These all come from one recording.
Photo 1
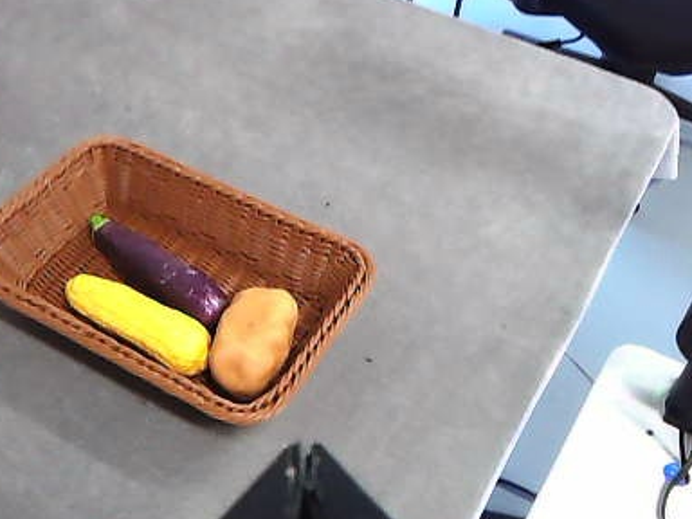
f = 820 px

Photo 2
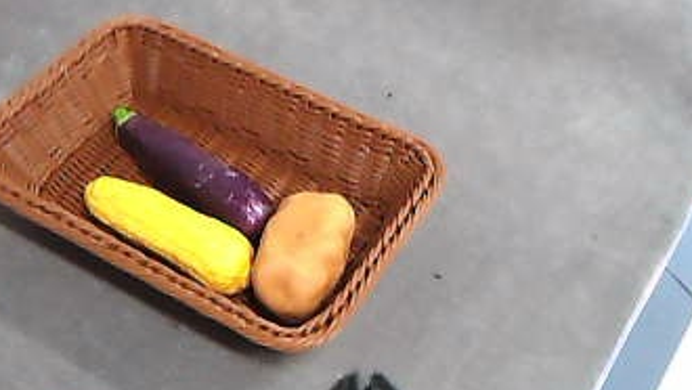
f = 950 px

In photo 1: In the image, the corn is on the left.
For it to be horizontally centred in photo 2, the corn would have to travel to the right.
